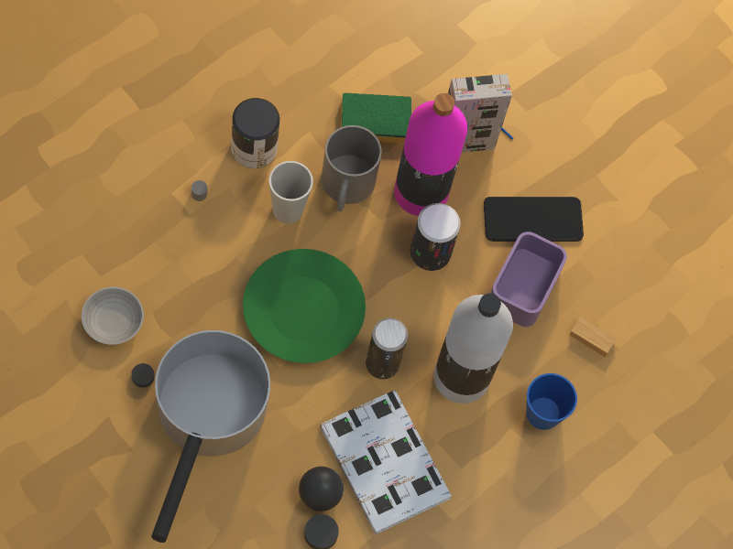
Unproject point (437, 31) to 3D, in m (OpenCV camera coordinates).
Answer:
(0.118, -0.405, 3.181)

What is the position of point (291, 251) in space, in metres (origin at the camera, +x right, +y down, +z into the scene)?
(-0.117, -0.037, 2.986)

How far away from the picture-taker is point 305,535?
9.246ft

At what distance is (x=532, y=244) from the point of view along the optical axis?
118.63 inches

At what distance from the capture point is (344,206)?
9.993 ft

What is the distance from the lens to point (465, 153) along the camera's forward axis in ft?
10.168

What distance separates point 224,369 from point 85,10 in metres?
0.668

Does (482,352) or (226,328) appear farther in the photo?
(226,328)

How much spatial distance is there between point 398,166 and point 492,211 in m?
0.169

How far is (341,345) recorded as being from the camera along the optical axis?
293.6 cm

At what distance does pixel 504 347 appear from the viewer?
274.9cm

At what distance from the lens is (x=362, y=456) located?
2.873 metres

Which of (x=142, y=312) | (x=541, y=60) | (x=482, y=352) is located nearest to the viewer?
(x=482, y=352)

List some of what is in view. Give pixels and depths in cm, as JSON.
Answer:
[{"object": "cap", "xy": [142, 375], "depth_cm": 289.7}, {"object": "plate", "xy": [304, 306], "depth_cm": 297.1}]

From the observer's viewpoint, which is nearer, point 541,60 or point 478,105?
point 478,105

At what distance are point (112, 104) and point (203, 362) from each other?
468mm

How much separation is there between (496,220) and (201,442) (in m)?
0.615

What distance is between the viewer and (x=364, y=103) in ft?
10.128
